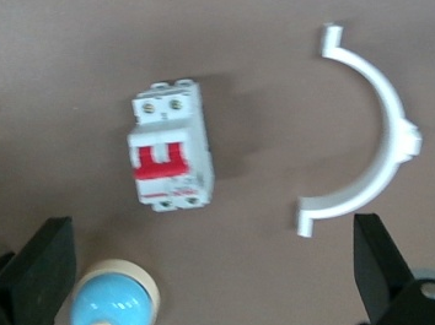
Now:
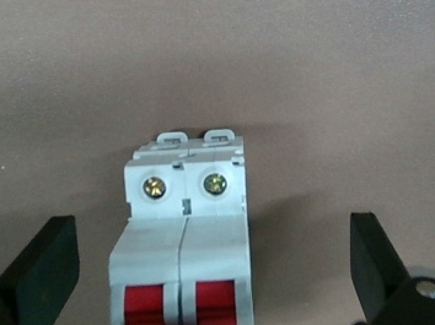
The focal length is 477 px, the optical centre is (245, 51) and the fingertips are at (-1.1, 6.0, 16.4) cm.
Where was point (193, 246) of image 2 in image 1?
[165, 129]
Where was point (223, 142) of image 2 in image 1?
[184, 85]
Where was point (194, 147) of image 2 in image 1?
[169, 89]
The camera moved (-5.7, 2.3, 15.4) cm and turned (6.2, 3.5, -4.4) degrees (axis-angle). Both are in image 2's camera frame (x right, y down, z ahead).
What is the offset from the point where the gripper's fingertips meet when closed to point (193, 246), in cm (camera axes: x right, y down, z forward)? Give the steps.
Same point in image 1: (165, 129)
Lens distortion: small
Corrected for the turn = (165, 129) rotated by (-6.2, -3.5, 4.4) degrees = (124, 177)
Parallax in x = 124 − 193 = -69 px
Pixels from centre = 124 − 245 = -121 px
Depth = (focal length × move right − pixels from centre × move ahead) ÷ parallax = (477 × (-5.7) − (-121) × 15.4) ÷ (-69) = (-2718.9 − (-1863.4)) ÷ (-69) = -855.5 ÷ (-69) = 12.4 cm
Right of the camera = (x − centre x) × depth ÷ focal length = (193 − 245) × 12.4 ÷ 477 = -1.4 cm
Down from the camera = (y − centre y) × depth ÷ focal length = (246 − 51) × 12.4 ÷ 477 = 5.1 cm
From the fingertips = (right, down, depth) − fingertips = (-1.4, 5.1, 12.4) − (-1.1, 6.0, 16.4) = (-0.3, -0.9, -4.0) cm
Would the fingertips close on that exact spot? maybe
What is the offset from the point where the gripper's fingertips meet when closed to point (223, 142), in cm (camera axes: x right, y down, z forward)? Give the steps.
Same point in image 1: (184, 85)
Lens distortion: small
Corrected for the turn = (184, 85) rotated by (-6.2, -3.5, 4.4) degrees = (149, 132)
Parallax in x = 149 − 223 = -74 px
Pixels from centre = 149 − 245 = -96 px
Depth = (focal length × move right − pixels from centre × move ahead) ÷ parallax = (477 × (-5.7) − (-96) × 15.4) ÷ (-74) = (-2718.9 − (-1478.4)) ÷ (-74) = -1240.5 ÷ (-74) = 16.8 cm
Right of the camera = (x − centre x) × depth ÷ focal length = (223 − 245) × 16.8 ÷ 477 = -0.8 cm
Down from the camera = (y − centre y) × depth ÷ focal length = (142 − 51) × 16.8 ÷ 477 = 3.2 cm
From the fingertips = (right, down, depth) − fingertips = (-0.8, 3.2, 16.8) − (-1.1, 6.0, 16.4) = (0.3, -2.8, 0.4) cm
Would the fingertips close on that exact spot? no
